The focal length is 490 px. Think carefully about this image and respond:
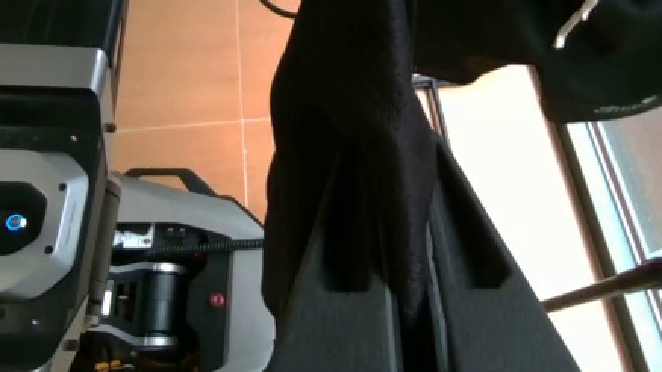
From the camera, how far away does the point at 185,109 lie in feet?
4.656

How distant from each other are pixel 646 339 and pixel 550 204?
1.302 feet

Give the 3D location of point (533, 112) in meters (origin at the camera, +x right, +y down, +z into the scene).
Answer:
(0.610, -0.220, 1.427)

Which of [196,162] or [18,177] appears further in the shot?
[196,162]

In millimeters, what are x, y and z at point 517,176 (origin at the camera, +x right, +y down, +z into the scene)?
(526, -28, 1353)

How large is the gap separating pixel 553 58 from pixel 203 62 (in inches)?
42.71

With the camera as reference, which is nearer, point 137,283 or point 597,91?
point 597,91

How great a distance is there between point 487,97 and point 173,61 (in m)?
0.947

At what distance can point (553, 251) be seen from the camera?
50.53 inches

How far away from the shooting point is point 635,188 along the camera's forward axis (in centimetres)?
129.8

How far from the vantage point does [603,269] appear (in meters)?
1.272

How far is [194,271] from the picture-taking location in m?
1.072

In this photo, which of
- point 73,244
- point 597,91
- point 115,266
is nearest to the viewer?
point 73,244

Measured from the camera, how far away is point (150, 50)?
1.481 meters

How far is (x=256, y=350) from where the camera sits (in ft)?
3.286

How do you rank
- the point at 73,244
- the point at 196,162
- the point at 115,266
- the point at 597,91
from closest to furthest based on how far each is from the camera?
the point at 73,244 → the point at 597,91 → the point at 115,266 → the point at 196,162

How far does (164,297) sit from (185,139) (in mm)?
500

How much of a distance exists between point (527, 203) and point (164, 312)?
953 millimetres

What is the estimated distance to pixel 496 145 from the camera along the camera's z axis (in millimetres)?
1386

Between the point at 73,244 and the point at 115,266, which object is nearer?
the point at 73,244

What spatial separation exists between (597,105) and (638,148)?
0.791 metres

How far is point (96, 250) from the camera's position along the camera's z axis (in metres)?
0.568

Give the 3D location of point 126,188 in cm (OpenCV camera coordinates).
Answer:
(-43.7, 0.3, 107.6)
